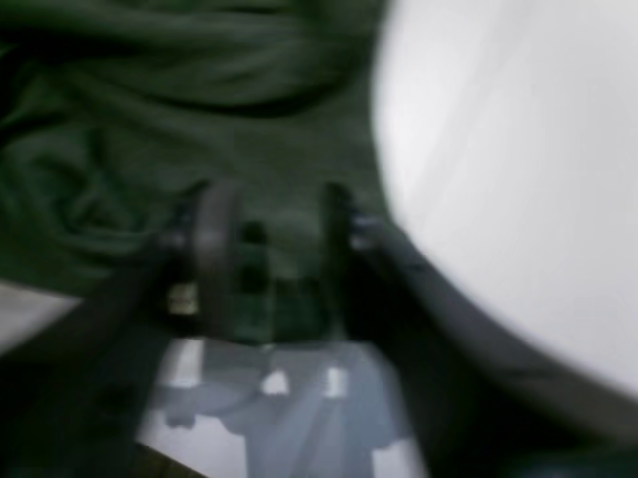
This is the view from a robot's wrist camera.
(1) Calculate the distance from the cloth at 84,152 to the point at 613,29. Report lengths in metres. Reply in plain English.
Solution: About 0.228 metres.
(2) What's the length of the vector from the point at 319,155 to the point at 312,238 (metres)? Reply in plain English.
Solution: That's roughly 0.036 metres.
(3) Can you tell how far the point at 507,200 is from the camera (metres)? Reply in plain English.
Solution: Maybe 0.167 metres.
